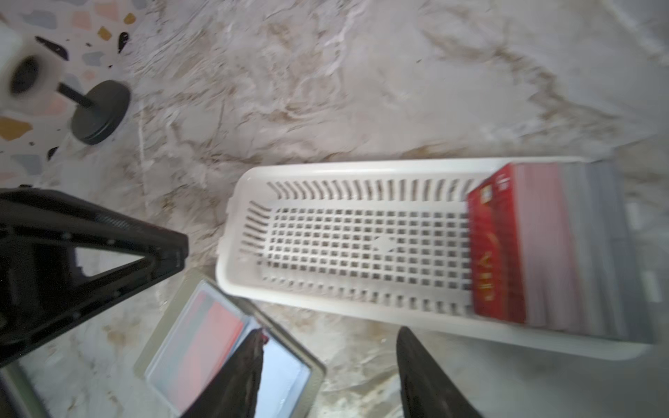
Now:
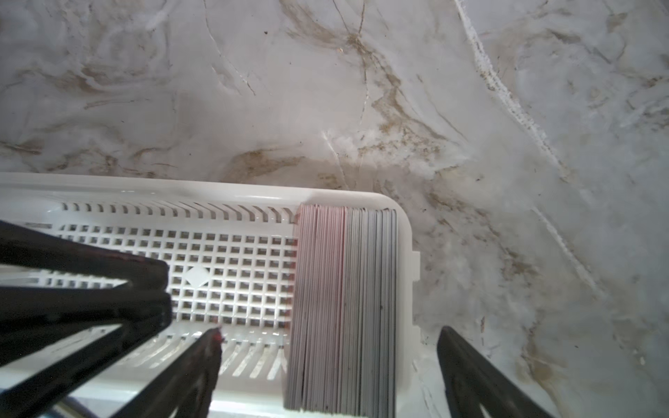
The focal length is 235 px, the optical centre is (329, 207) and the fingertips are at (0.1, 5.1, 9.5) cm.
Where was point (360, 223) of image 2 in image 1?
[576, 173]
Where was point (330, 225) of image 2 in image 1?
[544, 176]
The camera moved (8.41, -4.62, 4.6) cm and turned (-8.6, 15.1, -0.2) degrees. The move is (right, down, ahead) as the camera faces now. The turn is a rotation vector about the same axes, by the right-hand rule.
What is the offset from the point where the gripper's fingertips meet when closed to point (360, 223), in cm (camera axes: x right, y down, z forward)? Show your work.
In image 1: (576, 173)
Lens distortion: small
With the camera's turn undone = (576, 173) rotated by (8.6, -15.1, 0.2) degrees = (477, 147)
Parallax in x = 477 - 360 = 117 px
Pixels from centre = 477 - 329 = 148 px
Depth = (focal length * move right - pixels from centre * move ahead) / parallax = (235 * 8.41 - 148 * 4.6) / 117 = (1976.35 - 680.8) / 117 = 1295.55 / 117 = 11.1 cm
Right of the camera = (x - centre x) * depth / focal length = (360 - 329) * 11.1 / 235 = 1.5 cm
Down from the camera = (y - centre y) * depth / focal length = (223 - 207) * 11.1 / 235 = 0.8 cm
From the fingertips = (right, down, depth) - fingertips = (1.5, 0.8, 11.1) - (0.1, 5.1, 9.5) = (1.4, -4.3, 1.6) cm
Would closing now pinch that exact spot? no
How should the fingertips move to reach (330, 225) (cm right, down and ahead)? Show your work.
In image 1: (544, 176)
Lens distortion: small
With the camera's turn undone = (544, 176) rotated by (8.6, -15.1, 0.2) degrees = (455, 148)
Parallax in x = 455 - 330 = 125 px
Pixels from centre = 455 - 329 = 126 px
Depth = (focal length * move right - pixels from centre * move ahead) / parallax = (235 * 8.41 - 126 * 4.6) / 125 = (1976.35 - 579.6) / 125 = 1396.75 / 125 = 11.2 cm
Right of the camera = (x - centre x) * depth / focal length = (330 - 329) * 11.2 / 235 = 0.0 cm
Down from the camera = (y - centre y) * depth / focal length = (225 - 207) * 11.2 / 235 = 0.9 cm
From the fingertips = (right, down, depth) - fingertips = (0.0, 0.9, 11.2) - (0.1, 5.1, 9.5) = (-0.1, -4.2, 1.7) cm
Would closing now pinch that exact spot? no
